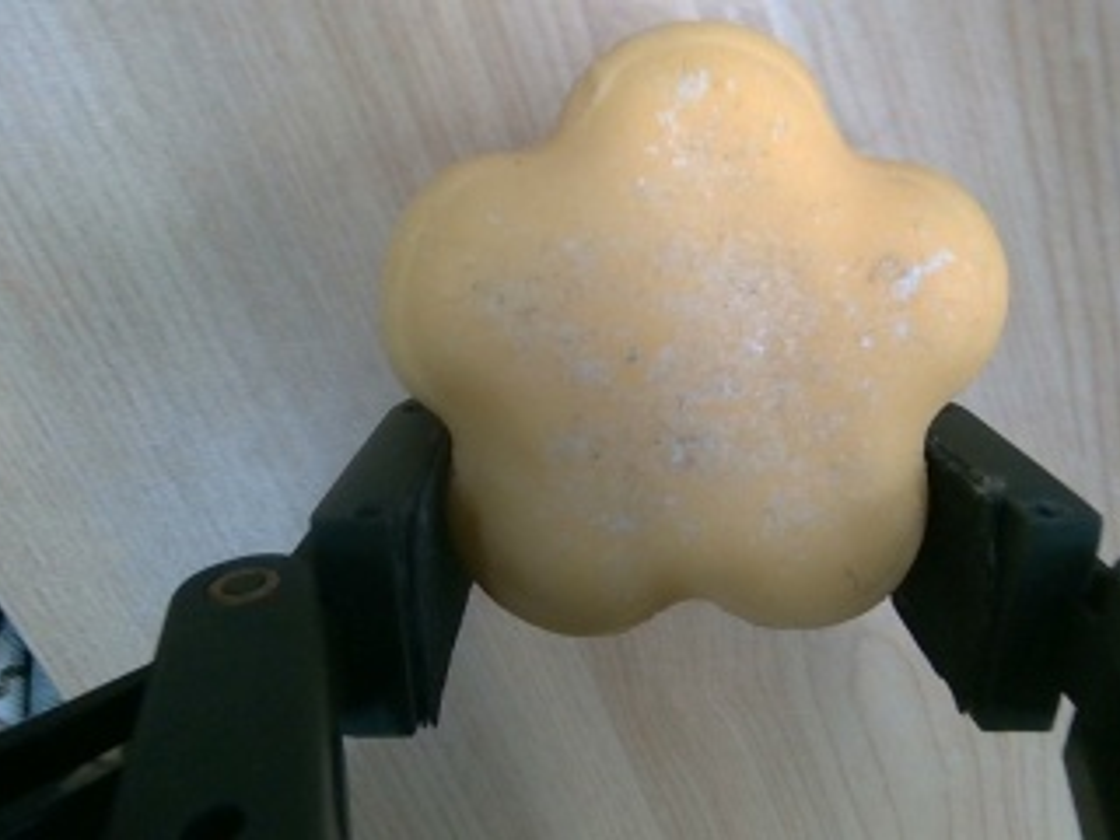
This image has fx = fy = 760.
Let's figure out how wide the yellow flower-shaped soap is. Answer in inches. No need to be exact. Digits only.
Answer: 2
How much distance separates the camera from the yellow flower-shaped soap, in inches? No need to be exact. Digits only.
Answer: 3
